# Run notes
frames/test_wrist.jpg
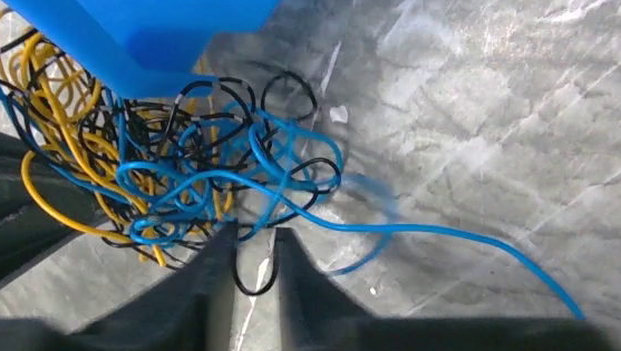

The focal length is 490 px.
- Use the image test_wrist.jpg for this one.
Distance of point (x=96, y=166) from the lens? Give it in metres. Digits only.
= 0.168
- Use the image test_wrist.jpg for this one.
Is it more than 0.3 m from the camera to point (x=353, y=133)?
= Nope
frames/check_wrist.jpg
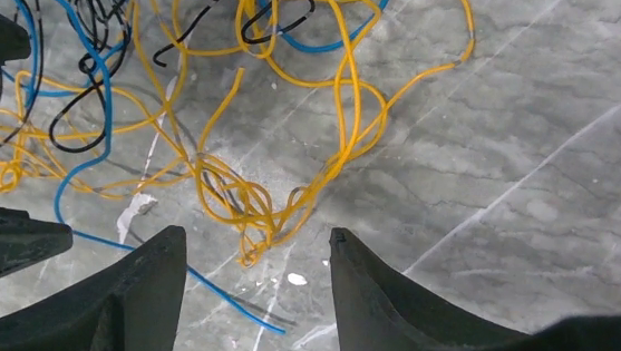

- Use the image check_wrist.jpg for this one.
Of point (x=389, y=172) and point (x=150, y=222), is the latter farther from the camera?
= Yep
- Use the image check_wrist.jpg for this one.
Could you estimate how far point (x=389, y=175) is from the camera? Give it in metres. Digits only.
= 0.190
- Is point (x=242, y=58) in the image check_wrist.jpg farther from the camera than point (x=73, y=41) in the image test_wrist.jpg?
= Yep
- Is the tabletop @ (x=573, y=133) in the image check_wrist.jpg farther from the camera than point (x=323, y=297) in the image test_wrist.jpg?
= Yep
